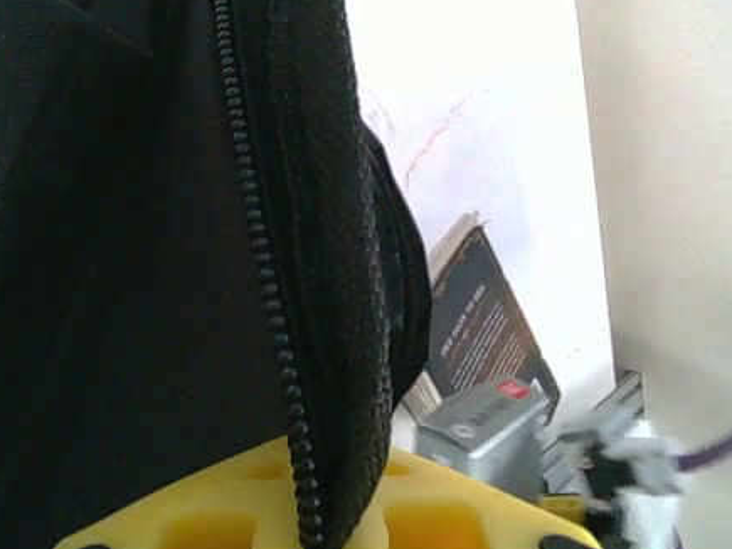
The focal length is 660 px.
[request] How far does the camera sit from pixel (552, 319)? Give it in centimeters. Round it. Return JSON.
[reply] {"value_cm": 64}
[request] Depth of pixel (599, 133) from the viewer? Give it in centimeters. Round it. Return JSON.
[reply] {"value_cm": 72}
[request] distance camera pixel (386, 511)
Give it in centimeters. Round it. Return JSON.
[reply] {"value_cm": 7}
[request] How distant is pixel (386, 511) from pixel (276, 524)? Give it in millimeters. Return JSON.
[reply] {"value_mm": 12}
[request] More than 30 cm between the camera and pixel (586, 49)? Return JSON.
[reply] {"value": true}
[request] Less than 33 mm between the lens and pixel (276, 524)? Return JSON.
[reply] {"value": false}
